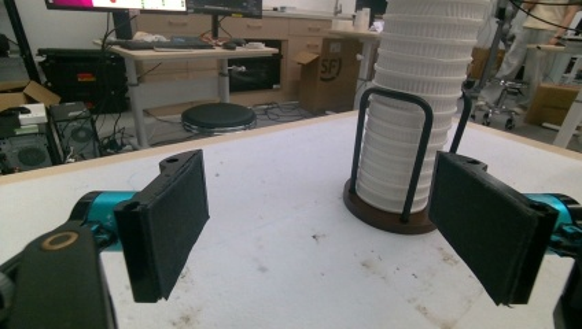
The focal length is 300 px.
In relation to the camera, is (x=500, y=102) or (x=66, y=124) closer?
(x=66, y=124)

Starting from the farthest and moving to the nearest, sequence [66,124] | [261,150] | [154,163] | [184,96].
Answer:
[184,96]
[66,124]
[261,150]
[154,163]

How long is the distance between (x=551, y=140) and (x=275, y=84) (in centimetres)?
242.3

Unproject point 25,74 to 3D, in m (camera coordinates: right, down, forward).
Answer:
(-1.925, -0.649, 2.142)

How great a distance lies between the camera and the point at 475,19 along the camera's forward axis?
220 millimetres

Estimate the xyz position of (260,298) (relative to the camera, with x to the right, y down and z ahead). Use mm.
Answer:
(-22, 95, 211)

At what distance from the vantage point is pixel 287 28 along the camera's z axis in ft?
8.934

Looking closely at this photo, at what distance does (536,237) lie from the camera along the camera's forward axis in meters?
0.065

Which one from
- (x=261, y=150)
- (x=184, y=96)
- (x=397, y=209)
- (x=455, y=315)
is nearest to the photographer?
(x=455, y=315)

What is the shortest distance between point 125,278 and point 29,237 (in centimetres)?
10.7

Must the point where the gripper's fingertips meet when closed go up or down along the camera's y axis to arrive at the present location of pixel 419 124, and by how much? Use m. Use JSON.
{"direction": "up", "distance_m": 0.041}

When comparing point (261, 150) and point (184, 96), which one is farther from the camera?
point (184, 96)

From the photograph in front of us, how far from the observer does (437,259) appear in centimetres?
25.4

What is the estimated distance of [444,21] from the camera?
21.7 centimetres

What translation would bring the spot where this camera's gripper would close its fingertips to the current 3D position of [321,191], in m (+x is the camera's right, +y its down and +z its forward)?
(0.026, 0.024, 0.233)

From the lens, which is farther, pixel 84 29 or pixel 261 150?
pixel 84 29

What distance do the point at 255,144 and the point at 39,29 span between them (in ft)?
8.537

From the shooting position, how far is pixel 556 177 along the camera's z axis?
1.365 feet

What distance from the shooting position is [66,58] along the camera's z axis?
217.6 centimetres

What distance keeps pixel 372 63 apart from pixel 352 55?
38.1 centimetres

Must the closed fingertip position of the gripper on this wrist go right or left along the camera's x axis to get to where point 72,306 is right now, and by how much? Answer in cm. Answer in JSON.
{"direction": "left", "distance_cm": 4.3}

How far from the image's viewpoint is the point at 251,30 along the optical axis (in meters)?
2.551

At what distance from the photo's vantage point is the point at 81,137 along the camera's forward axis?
140.3cm

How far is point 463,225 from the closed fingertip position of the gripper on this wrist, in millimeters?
50

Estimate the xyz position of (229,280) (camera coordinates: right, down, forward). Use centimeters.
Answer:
(-4.6, 8.7, 22.3)

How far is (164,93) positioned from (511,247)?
1968 millimetres

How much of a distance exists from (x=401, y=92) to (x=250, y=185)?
192 millimetres
